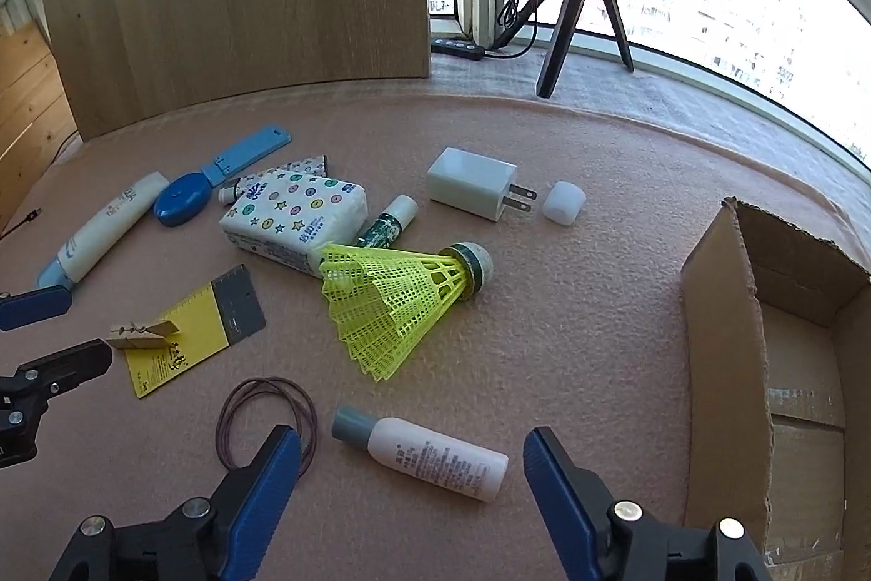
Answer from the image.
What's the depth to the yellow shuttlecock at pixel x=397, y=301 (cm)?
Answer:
14.1
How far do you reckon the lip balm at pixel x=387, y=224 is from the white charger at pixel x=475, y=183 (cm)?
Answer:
5.6
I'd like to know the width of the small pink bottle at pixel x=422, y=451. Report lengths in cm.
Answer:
2.0
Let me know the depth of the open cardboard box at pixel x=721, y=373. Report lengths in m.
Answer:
0.129
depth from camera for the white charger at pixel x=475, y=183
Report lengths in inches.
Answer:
8.2
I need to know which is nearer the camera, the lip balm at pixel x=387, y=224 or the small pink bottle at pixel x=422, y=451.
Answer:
small pink bottle
